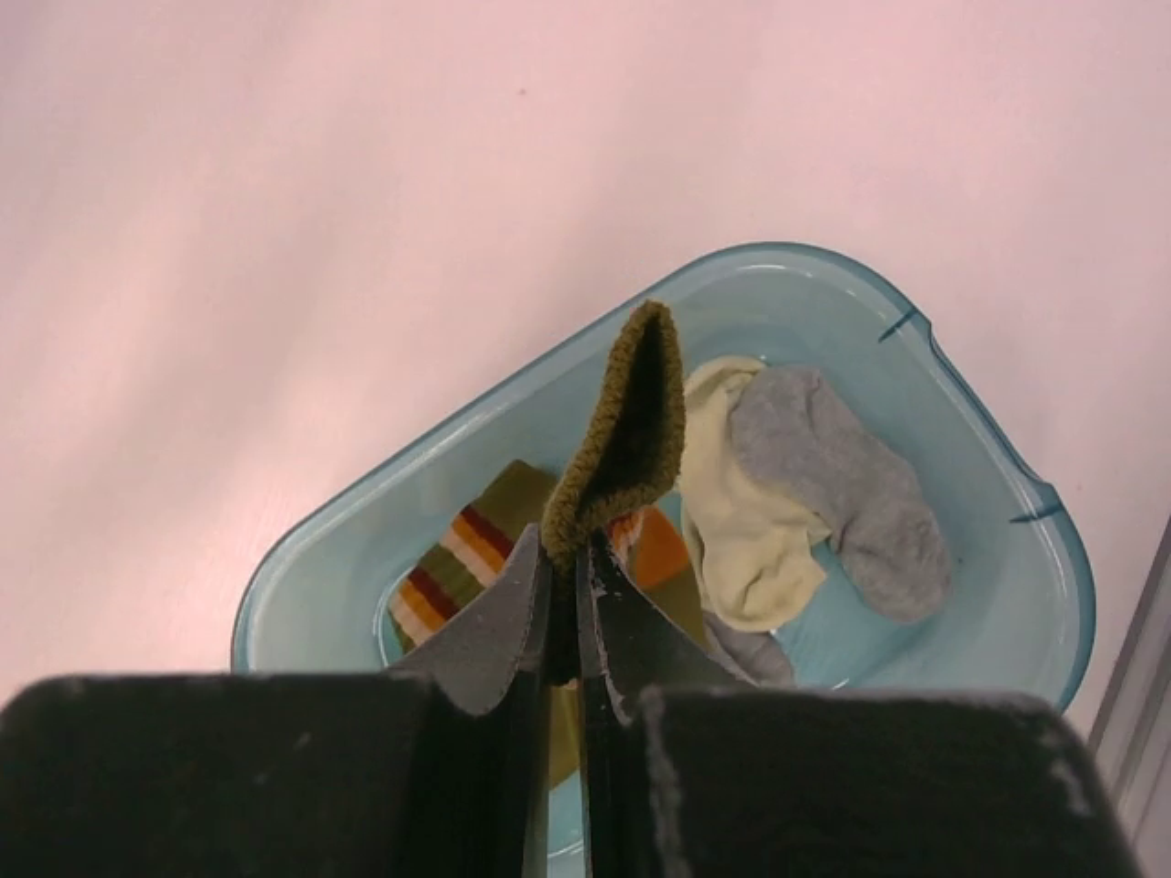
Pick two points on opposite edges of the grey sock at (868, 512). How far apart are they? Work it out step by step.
Actual span ~ 14.4 cm
Endpoints: (749, 384), (945, 595)
Span in the image = sqrt((945 - 749)**2 + (595 - 384)**2) = 288 px
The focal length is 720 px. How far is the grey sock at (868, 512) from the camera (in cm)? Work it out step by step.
Distance = focal length * actual span / span in the image = 720 * 14.4 / 288 = 36.0 cm
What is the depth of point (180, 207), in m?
0.464
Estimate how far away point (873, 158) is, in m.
0.411
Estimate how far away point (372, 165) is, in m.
0.448
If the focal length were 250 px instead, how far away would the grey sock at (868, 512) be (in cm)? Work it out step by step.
Distance = focal length * actual span / span in the image = 250 * 14.4 / 288 = 12.5 cm
